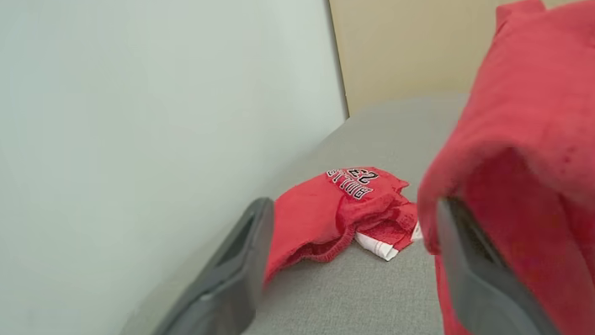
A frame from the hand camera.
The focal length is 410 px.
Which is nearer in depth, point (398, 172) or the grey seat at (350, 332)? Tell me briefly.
The grey seat at (350, 332) is closer.
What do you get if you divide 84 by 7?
You get 12.
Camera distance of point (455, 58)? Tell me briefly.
The camera is 114.5 cm from point (455, 58).
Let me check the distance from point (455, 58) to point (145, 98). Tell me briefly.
86.4 cm or so.
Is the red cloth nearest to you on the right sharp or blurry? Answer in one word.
Blurry
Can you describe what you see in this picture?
A red garment with lettering and a number lies on a grey fabric surface beside a pale wall, while more red cloth hangs by my gripper on the right.
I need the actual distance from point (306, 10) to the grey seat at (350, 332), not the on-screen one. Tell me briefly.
Just about 100.1 cm.
